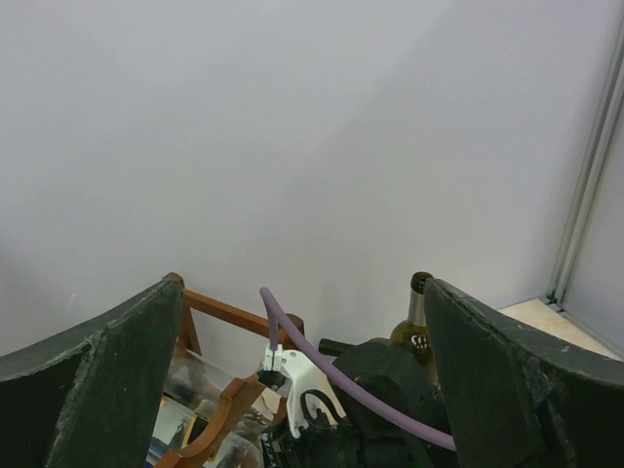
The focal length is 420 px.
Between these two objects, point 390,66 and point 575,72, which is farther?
point 575,72

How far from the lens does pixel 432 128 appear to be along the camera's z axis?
688mm

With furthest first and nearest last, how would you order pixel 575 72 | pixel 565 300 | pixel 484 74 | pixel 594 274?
pixel 565 300, pixel 594 274, pixel 575 72, pixel 484 74

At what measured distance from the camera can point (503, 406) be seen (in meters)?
0.092

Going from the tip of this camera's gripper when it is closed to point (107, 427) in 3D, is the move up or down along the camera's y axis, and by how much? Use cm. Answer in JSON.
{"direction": "down", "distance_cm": 2.4}

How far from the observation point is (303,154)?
24.87 inches

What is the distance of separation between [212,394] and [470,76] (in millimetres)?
628

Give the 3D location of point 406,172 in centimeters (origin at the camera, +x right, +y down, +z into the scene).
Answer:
(15.6, -10.3, 70.8)

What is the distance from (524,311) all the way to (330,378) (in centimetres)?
74.2

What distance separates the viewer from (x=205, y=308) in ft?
1.935

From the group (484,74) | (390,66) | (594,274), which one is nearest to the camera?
(390,66)

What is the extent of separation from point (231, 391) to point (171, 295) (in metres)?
0.327

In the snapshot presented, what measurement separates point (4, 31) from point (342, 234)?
1.721 ft

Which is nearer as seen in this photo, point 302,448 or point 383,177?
point 302,448

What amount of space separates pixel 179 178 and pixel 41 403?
0.545 m

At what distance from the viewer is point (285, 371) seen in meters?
0.392

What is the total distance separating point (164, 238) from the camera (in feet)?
2.014

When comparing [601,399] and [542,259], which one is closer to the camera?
[601,399]

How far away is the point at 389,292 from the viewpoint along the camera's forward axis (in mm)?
814

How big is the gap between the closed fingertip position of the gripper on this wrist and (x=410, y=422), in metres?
0.199

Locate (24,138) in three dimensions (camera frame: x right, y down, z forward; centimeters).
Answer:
(-35.0, -11.6, 49.9)

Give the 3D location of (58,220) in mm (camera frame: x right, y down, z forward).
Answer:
(-341, -18, 553)

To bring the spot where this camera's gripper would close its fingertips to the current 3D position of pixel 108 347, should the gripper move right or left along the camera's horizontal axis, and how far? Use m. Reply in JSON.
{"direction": "left", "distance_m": 0.042}

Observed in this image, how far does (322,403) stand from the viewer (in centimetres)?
42.1

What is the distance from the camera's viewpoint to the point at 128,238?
0.595 m

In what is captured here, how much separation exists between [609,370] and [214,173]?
22.39 inches

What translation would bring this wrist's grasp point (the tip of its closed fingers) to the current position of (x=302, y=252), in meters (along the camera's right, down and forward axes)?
(-0.012, 0.011, 0.558)
